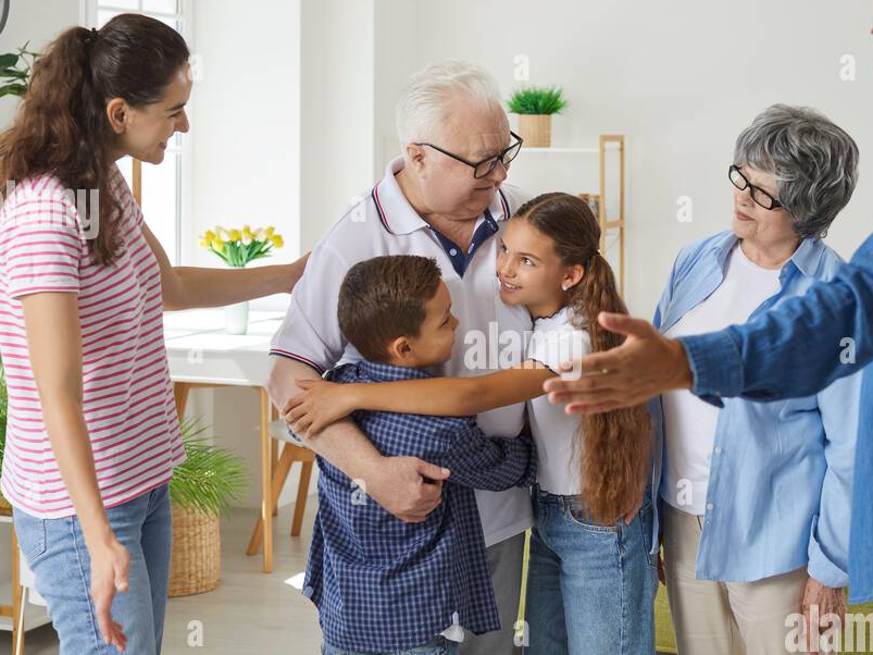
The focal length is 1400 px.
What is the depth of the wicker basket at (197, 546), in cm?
465.2
